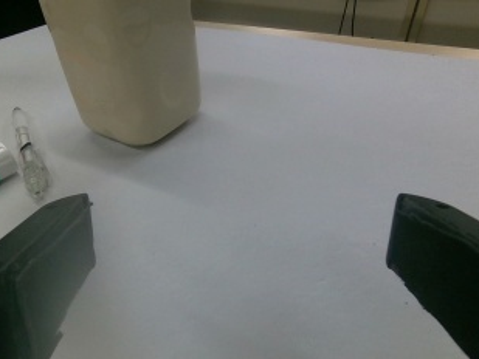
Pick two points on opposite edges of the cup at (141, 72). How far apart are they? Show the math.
True size ≈ 9.4 cm
Opposite edges: (64, 72), (197, 72)
Size in the image = 197 - 64 = 133 px
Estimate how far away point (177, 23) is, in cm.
22.2
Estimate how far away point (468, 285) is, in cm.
6.7
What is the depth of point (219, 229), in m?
0.185
